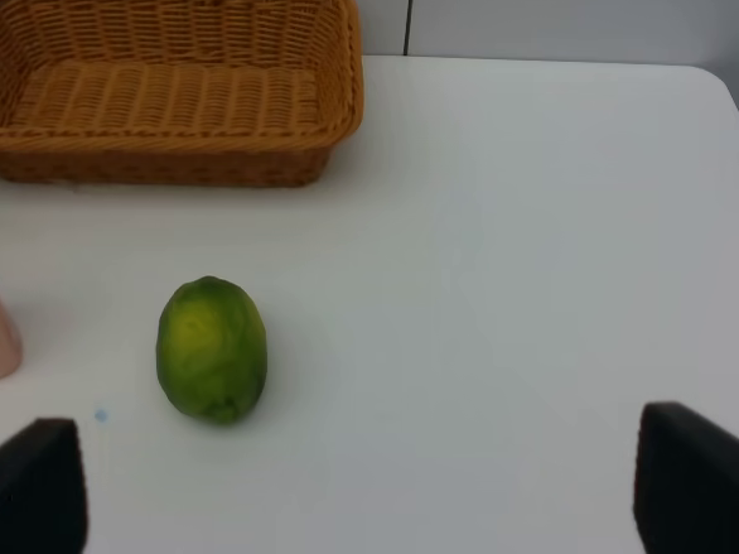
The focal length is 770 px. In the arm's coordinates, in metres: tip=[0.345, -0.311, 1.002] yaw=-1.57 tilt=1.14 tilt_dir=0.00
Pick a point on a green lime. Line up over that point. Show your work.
Green lime: pixel (213, 350)
Going straight down, the gripper lands: below the image
Gap right in the image ≈ -0.056 m
Gap up in the image ≈ 0.166 m
Image right, in the arm's axes = (cos(yaw), sin(yaw)) = (cos(-1.57), sin(-1.57)) = (0.001, -1.000)
Image up, in the arm's axes = (-sin(yaw), cos(yaw)) = (1.000, 0.001)
Move = gap right × image right + gap up × image up = -0.056 × (0.001, -1.000) + 0.166 × (1.000, 0.001) = (0.166, 0.056) m
Target = tip + move = (0.345, -0.311) + (0.166, 0.056) = (0.511, -0.255) m
Length of the move = √(0.166² + 0.056²) = 0.175 m
Lined up before moving (within 0.02 m)? 0.175 ≥ 0.02, so no
